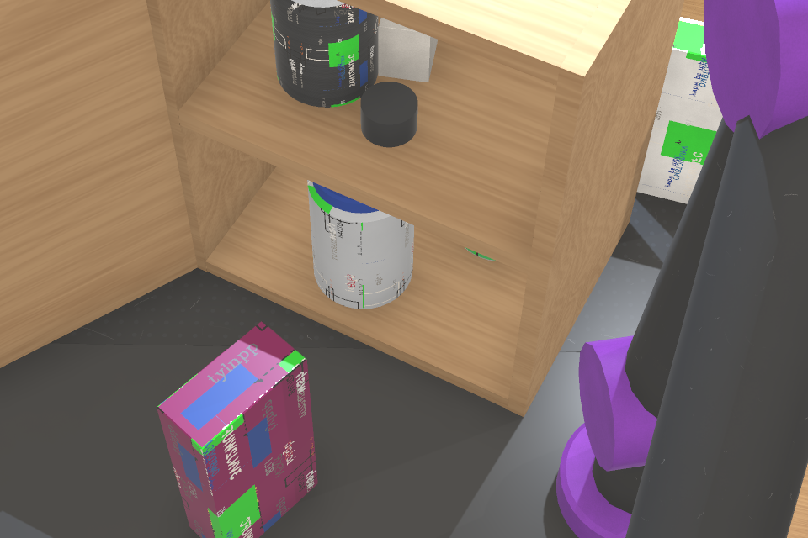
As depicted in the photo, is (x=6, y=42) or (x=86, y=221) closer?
(x=6, y=42)

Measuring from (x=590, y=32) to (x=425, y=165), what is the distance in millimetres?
215

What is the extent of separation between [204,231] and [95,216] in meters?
0.111

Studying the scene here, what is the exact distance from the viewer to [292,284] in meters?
1.128

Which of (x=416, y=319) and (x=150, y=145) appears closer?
(x=150, y=145)

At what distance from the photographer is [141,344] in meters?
1.110

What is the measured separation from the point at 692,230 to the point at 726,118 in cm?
12.1

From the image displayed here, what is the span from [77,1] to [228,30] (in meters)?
0.162

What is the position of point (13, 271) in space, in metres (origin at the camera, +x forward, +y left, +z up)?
(1.016, 0.290, -0.002)

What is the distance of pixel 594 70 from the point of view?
0.774 m

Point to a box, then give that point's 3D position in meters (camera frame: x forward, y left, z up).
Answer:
(242, 437), at (0.888, 0.104, -0.109)

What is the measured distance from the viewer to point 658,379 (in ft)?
2.731

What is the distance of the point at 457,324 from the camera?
1107 mm

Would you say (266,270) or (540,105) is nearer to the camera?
(540,105)

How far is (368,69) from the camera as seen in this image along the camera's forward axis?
3.187ft

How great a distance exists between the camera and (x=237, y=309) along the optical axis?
1131 mm

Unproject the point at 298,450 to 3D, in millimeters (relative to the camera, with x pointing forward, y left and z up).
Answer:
(972, 75, -129)

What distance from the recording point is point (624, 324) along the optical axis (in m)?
1.127
